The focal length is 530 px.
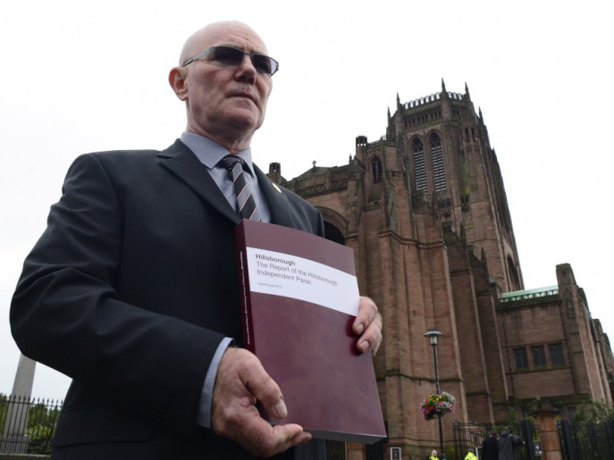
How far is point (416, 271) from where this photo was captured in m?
27.0

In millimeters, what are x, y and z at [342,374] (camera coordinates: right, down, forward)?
(84, 340, 1248)

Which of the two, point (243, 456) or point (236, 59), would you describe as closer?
point (243, 456)

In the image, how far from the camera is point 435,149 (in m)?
55.1

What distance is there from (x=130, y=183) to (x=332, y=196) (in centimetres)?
2871

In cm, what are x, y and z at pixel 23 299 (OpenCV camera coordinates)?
(-62, 15, 117)

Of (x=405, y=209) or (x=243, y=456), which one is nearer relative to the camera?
(x=243, y=456)

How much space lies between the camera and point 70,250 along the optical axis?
1251 mm

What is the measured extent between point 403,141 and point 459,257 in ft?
84.7

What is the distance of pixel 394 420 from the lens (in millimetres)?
22646

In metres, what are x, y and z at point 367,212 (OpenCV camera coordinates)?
(3.19, -0.94, 27.84)

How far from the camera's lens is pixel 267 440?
1.00 m

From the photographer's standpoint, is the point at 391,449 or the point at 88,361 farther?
the point at 391,449

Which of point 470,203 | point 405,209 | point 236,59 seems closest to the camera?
point 236,59

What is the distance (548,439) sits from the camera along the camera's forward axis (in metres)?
13.3

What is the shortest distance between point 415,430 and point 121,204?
23664 mm

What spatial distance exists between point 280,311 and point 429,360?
25398 millimetres

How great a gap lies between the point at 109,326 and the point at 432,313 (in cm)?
2681

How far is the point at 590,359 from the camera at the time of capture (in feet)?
116

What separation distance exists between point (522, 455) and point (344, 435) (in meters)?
18.4

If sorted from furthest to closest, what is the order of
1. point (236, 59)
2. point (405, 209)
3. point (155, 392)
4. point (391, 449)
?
point (405, 209)
point (391, 449)
point (236, 59)
point (155, 392)

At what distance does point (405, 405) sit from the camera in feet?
75.1

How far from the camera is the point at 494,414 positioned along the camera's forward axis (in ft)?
100
